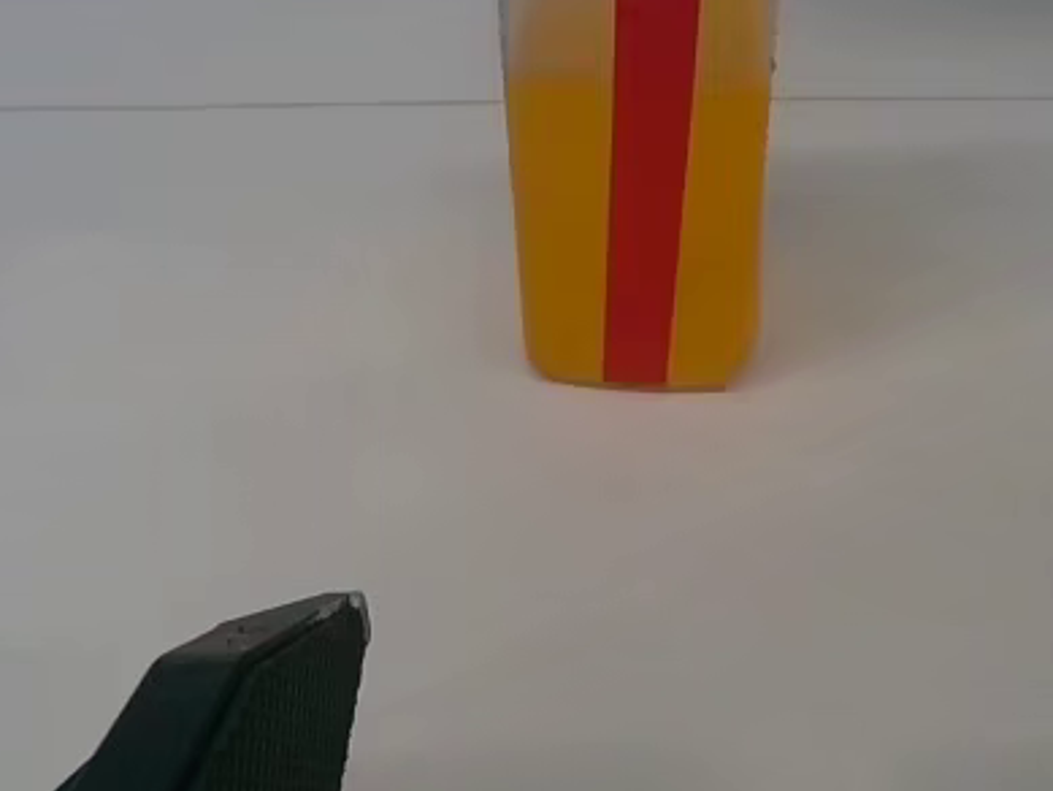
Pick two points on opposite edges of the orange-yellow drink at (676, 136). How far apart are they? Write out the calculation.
Actual span ≈ 4.0 cm
Opposite edges: (510, 136), (767, 136)
Apparent span = 767 − 510 = 257 px
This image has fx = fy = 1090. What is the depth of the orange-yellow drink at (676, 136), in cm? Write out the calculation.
Depth = focal length × actual span / apparent span = 1090 × 4.0 / 257 = 17.0 cm
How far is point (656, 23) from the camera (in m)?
0.153
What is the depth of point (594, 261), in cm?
17.8
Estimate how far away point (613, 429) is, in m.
0.187
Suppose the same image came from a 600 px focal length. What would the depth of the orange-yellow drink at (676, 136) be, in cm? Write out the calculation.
Depth = focal length × actual span / apparent span = 600 × 4.0 / 257 = 9.3 cm
